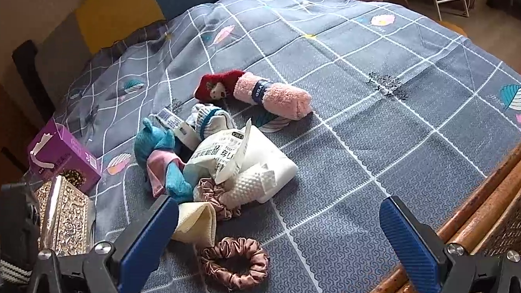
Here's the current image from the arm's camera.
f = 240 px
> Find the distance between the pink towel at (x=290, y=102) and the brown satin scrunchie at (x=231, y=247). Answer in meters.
0.184 meters
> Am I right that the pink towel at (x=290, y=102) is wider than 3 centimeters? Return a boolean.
true
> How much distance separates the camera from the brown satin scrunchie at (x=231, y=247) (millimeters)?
207 millimeters
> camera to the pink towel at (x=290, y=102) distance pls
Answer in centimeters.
30.2 centimeters
